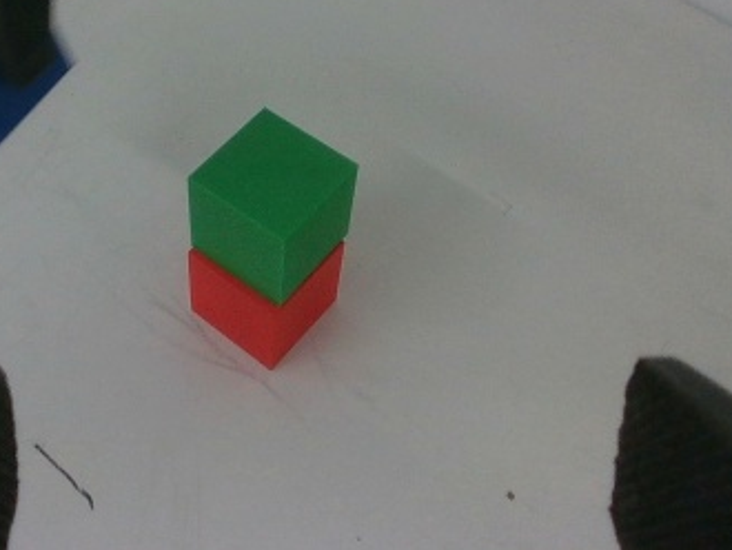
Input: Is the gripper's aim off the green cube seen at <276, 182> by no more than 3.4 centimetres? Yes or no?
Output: no
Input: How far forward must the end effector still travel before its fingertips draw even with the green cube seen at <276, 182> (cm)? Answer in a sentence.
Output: The approach-axis offset between the TCP and the green cube seen at <276, 182> is 27.1 centimetres.
